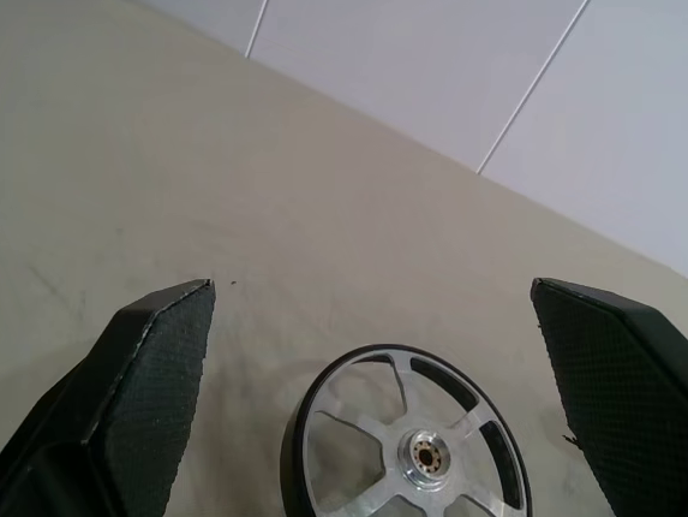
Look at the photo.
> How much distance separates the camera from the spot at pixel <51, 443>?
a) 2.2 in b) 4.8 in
a
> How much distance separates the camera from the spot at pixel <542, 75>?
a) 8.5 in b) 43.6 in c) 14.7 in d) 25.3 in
d
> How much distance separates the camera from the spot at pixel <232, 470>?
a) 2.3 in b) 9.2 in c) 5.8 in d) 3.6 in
c
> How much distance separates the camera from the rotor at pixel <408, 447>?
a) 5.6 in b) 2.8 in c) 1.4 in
a
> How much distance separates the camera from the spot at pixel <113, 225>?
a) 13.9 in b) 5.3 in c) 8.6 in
c
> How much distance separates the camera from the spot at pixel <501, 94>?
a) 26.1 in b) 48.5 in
a
